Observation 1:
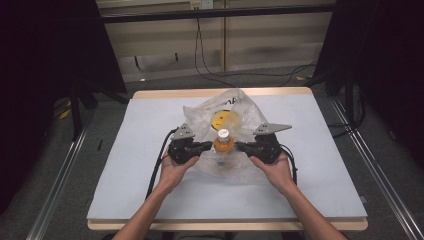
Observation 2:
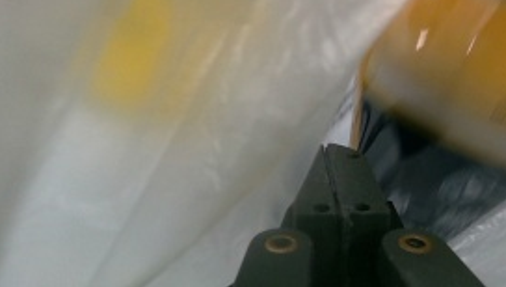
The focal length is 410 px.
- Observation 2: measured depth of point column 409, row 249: 0.068 metres
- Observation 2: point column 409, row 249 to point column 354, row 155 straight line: 0.051 metres
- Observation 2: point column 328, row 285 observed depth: 0.079 metres
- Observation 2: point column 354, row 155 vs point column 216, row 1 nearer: point column 354, row 155
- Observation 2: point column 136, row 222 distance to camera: 0.213 metres
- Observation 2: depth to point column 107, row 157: 0.232 metres
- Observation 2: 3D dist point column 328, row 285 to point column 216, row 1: 0.259 metres
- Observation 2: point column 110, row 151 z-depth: 0.234 metres
